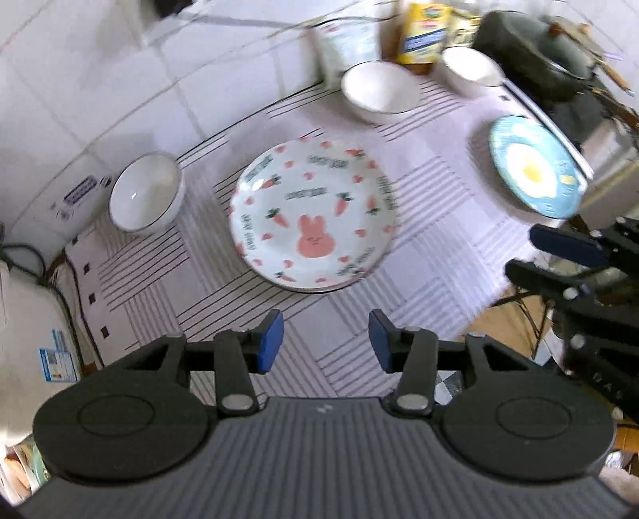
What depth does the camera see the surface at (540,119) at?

440 mm

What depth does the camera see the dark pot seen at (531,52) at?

396 mm

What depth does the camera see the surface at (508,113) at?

442 mm

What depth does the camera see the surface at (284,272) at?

330 mm

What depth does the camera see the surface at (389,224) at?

338 mm

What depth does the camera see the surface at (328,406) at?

61 mm

